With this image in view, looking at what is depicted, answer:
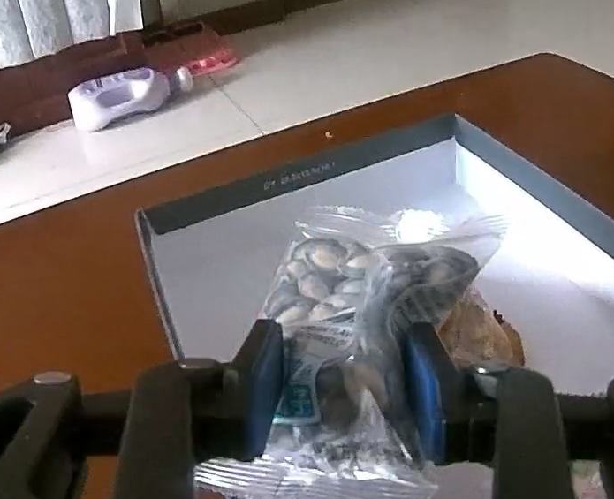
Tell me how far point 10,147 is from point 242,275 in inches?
57.16

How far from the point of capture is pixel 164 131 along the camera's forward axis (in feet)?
4.766

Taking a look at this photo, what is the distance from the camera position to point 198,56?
170.4cm

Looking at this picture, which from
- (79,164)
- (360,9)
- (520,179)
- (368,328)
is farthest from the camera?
(360,9)

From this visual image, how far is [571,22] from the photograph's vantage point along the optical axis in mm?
1707

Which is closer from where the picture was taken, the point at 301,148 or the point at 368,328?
the point at 368,328

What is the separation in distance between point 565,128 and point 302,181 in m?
0.179

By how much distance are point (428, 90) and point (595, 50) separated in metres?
1.324

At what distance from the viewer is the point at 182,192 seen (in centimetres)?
37.2

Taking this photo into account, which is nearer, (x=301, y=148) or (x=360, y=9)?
(x=301, y=148)

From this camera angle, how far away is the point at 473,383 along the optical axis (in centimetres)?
10.9

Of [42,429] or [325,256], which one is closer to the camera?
[42,429]

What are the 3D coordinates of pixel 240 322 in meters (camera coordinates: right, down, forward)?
(-0.027, 0.030, 0.261)

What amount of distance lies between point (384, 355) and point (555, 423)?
0.190ft

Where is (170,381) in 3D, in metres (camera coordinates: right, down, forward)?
(-0.022, 0.022, 0.104)

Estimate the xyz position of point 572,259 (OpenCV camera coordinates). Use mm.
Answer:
(112, 6, 262)

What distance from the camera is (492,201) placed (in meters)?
0.308

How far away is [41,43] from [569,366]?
5.065 feet

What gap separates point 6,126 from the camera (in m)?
1.519

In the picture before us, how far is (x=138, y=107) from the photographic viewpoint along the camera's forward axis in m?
1.515

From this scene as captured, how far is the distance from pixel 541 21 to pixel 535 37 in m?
0.153

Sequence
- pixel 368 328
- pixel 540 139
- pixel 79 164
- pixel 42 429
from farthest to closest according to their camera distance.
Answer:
1. pixel 79 164
2. pixel 540 139
3. pixel 368 328
4. pixel 42 429

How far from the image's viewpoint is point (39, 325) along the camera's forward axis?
0.964 feet
